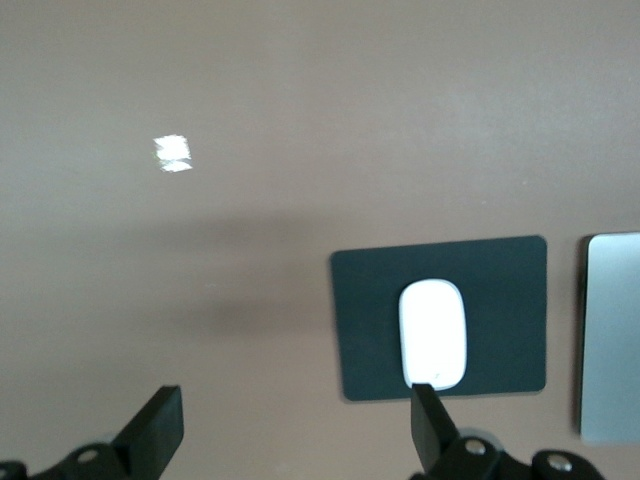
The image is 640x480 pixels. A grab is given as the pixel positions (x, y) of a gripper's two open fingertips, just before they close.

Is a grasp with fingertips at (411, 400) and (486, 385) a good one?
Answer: No

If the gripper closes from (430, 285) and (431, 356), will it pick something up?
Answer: No

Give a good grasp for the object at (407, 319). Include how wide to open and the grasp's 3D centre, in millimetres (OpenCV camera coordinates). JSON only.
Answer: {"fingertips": [[389, 337], [473, 332]], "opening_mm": 82, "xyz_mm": [107, 89, 382]}

